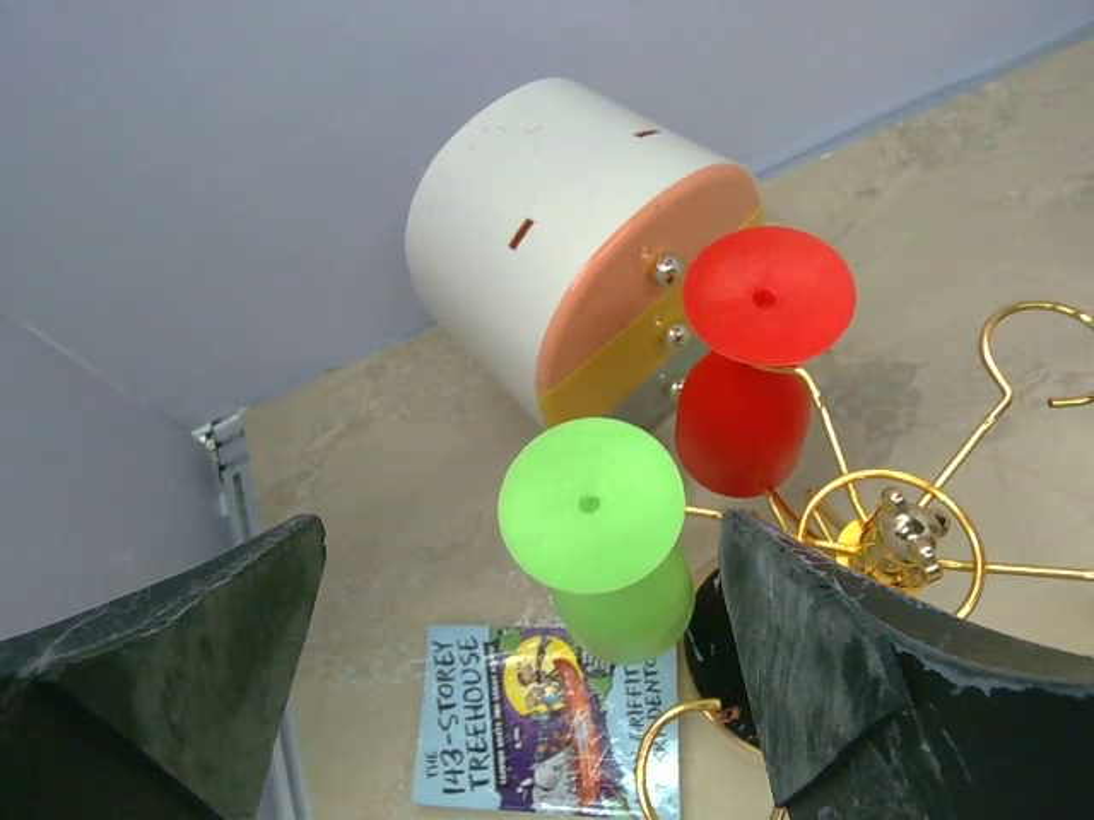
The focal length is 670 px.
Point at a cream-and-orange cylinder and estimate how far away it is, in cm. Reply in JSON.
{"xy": [564, 212], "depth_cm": 41.8}
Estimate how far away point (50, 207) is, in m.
0.480
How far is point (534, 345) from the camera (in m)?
0.426
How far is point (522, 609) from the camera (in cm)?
56.2
